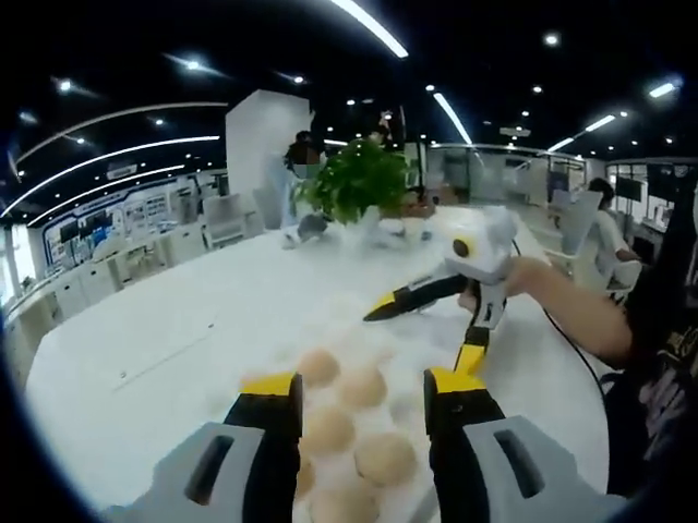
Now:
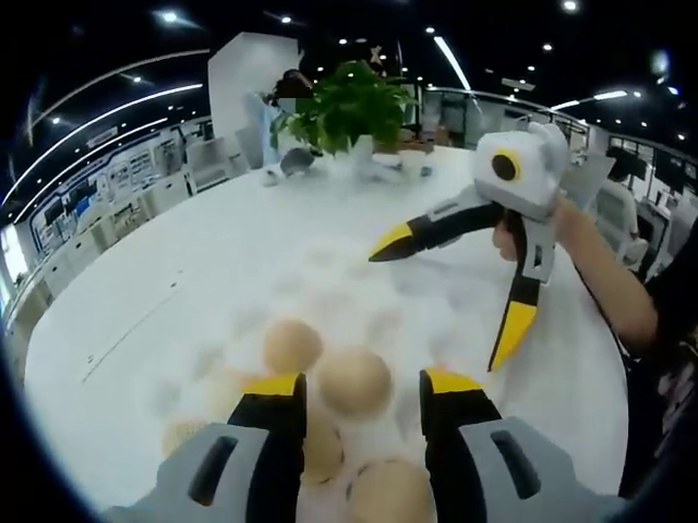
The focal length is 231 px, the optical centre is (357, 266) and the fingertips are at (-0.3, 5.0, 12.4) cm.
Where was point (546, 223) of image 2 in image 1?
[499, 286]
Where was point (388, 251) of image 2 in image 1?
[378, 313]
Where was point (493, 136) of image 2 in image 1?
[454, 221]
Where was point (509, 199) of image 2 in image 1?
[469, 271]
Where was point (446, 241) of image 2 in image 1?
[423, 305]
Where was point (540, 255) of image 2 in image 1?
[491, 310]
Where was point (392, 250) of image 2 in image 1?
[381, 312]
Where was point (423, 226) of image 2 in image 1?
[405, 294]
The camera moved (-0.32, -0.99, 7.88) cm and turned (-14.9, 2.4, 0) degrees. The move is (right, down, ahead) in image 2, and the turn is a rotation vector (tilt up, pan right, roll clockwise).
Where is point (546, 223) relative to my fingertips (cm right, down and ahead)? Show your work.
Match in image 1: (499, 286)
Lens distortion: too large to triangulate
Estimated depth ≈ 14.0 cm
Right of the camera ≈ 15.5 cm
Down from the camera ≈ -3.5 cm
From the fingertips = (right, down, depth) - fingertips = (15.5, -3.5, 14.0) - (-0.3, 5.0, 12.4) = (15.8, -8.5, 1.6) cm
Between the fingers? no
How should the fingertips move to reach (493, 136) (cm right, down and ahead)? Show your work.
Match in image 1: (454, 221)
Lens distortion: too large to triangulate
Estimated depth ≈ 13.7 cm
Right of the camera ≈ 10.6 cm
Down from the camera ≈ -10.2 cm
From the fingertips = (right, down, depth) - fingertips = (10.6, -10.2, 13.7) - (-0.3, 5.0, 12.4) = (10.9, -15.2, 1.3) cm
Between the fingers? no
